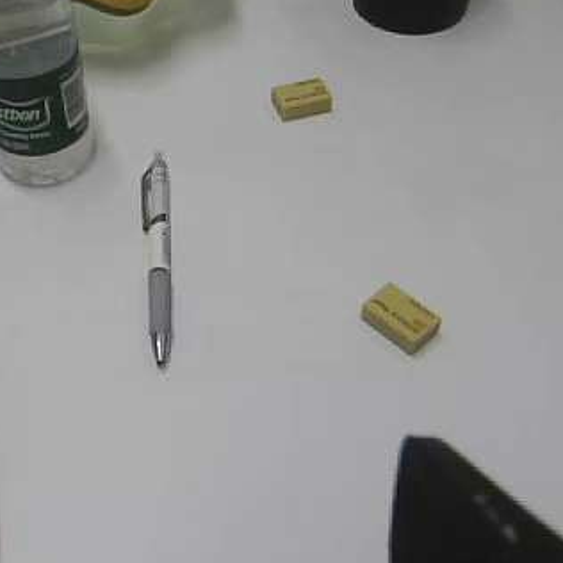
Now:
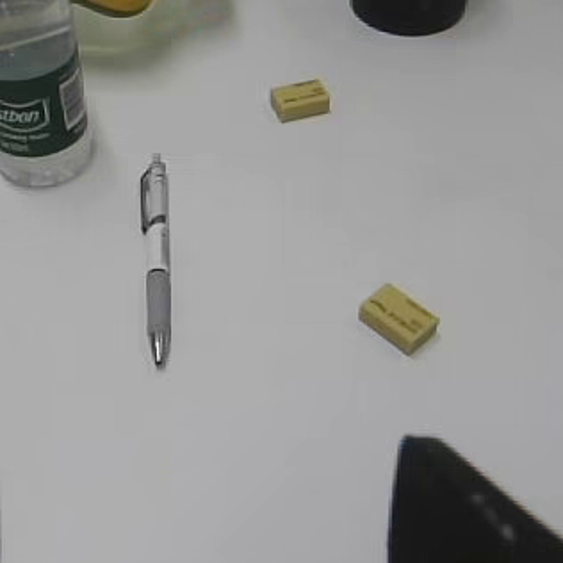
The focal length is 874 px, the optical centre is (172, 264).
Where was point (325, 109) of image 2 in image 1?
[326, 108]
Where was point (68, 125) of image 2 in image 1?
[69, 124]
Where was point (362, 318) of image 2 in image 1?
[364, 317]
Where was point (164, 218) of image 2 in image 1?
[166, 217]
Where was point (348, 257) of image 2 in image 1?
[350, 257]
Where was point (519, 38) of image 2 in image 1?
[521, 37]
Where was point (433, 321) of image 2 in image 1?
[436, 321]
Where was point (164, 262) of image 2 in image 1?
[166, 262]
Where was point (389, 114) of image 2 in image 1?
[391, 114]
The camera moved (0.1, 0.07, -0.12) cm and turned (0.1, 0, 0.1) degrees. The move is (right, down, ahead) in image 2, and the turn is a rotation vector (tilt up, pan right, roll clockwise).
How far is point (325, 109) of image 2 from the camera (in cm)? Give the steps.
Match in image 1: (326, 108)
Lens distortion: small
Corrected for the turn = (326, 108) rotated by (-0.1, 0, -0.1) degrees = (326, 109)
Shift in x = 326 - 325 = 1 px, too small to triangulate
Estimated depth ≈ 54.2 cm
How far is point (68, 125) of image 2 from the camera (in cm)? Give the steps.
Match in image 1: (69, 124)
Lens distortion: small
Corrected for the turn = (69, 124) rotated by (-0.1, 0, -0.1) degrees = (69, 126)
Shift in x = 69 - 68 = 1 px, too small to triangulate
Estimated depth ≈ 48.1 cm
